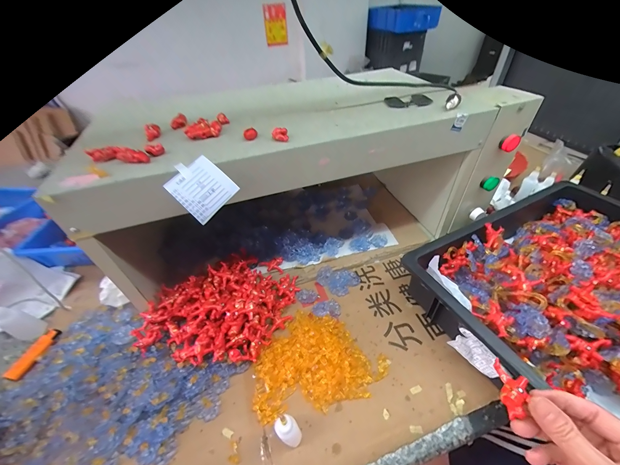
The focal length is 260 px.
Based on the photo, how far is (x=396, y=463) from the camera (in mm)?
321

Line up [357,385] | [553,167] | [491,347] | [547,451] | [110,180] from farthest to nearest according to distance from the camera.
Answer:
[553,167] > [357,385] > [491,347] > [110,180] > [547,451]

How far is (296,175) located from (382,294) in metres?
0.279

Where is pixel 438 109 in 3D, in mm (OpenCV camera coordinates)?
(191, -184, 393)

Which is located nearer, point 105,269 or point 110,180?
point 110,180

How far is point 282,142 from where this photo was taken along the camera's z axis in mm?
335

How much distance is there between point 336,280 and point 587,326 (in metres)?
0.353

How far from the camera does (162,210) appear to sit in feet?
1.047

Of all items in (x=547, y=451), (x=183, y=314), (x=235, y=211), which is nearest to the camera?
(x=547, y=451)

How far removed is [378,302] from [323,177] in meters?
0.255

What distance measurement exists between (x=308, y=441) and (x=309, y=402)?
42 mm

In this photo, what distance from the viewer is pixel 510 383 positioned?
24.0cm

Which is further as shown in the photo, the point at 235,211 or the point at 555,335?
the point at 235,211

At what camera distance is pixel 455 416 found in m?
0.349

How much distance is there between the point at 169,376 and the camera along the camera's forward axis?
0.381 metres

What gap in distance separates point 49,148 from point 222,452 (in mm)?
2292

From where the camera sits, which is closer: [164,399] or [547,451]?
[547,451]

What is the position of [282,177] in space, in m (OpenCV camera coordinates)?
(-0.036, -0.072, 0.345)

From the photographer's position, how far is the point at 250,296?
0.425 meters

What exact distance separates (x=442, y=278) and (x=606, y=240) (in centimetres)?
31.6

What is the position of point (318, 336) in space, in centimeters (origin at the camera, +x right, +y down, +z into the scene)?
(1.3, 16.2, 40.8)

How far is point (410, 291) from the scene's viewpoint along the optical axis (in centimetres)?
48.8

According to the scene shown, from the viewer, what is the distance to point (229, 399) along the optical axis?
0.372 m
